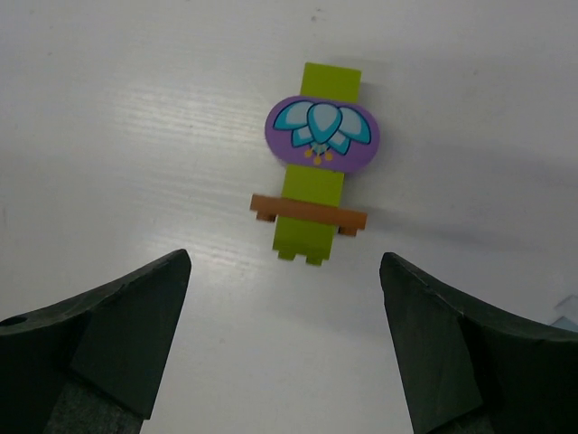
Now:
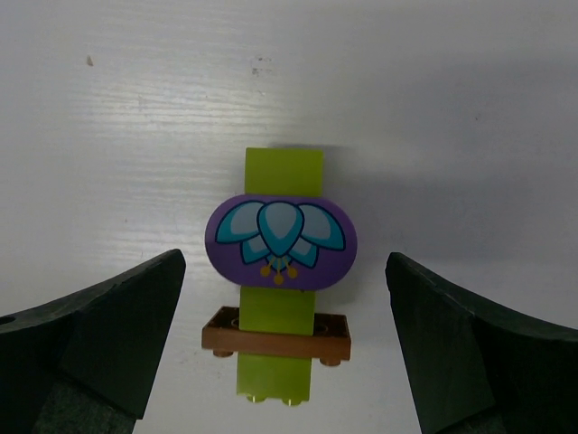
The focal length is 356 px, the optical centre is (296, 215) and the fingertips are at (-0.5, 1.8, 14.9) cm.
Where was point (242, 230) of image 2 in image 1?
[294, 121]
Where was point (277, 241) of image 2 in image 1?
[319, 132]
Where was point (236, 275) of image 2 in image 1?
[285, 154]
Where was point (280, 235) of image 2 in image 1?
[322, 128]
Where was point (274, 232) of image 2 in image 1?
[318, 125]
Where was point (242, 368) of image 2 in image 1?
[279, 228]
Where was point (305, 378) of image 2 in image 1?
[328, 240]
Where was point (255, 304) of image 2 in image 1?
[296, 177]
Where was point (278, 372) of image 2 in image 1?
[307, 234]
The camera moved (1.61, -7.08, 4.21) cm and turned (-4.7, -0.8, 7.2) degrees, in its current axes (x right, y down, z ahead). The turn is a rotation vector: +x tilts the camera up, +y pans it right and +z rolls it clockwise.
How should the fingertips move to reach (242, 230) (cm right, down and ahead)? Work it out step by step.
Same point in image 1: (294, 121)
Lens distortion: small
Without the rotation = (294, 121) rotated by (4.7, 0.8, -7.2) degrees = (285, 90)
Parallax in y = 90 - 230 = -140 px
Pixels from centre = 90 - 215 = -125 px
Depth = (focal length * move down - pixels from centre * move ahead) / parallax = (356 * (-7.08) - (-125) * 4.21) / (-140) = (-2520.48 - (-526.25)) / (-140) = -1994.23 / (-140) = 14.2 cm
Right of the camera = (x - centre x) * depth / focal length = (242 - 296) * 14.2 / 356 = -2.2 cm
Down from the camera = (y - centre y) * depth / focal length = (230 - 215) * 14.2 / 356 = 0.6 cm
Offset = (right, down, depth) - fingertips = (-2.2, 0.6, 14.2) - (-0.5, 1.8, 14.9) = (-1.7, -1.2, -0.7) cm
Between the fingers? maybe
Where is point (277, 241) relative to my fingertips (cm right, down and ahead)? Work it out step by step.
Same point in image 1: (319, 132)
Lens distortion: small
Without the rotation = (319, 132) rotated by (4.7, 0.8, -7.2) degrees = (312, 98)
Parallax in y = 98 - 241 = -143 px
Pixels from centre = 98 - 215 = -117 px
Depth = (focal length * move down - pixels from centre * move ahead) / parallax = (356 * (-7.08) - (-117) * 4.21) / (-143) = (-2520.48 - (-492.57)) / (-143) = -2027.91 / (-143) = 14.2 cm
Right of the camera = (x - centre x) * depth / focal length = (277 - 296) * 14.2 / 356 = -0.8 cm
Down from the camera = (y - centre y) * depth / focal length = (241 - 215) * 14.2 / 356 = 1.0 cm
Offset = (right, down, depth) - fingertips = (-0.8, 1.0, 14.2) - (-0.5, 1.8, 14.9) = (-0.3, -0.8, -0.7) cm
Between the fingers? maybe
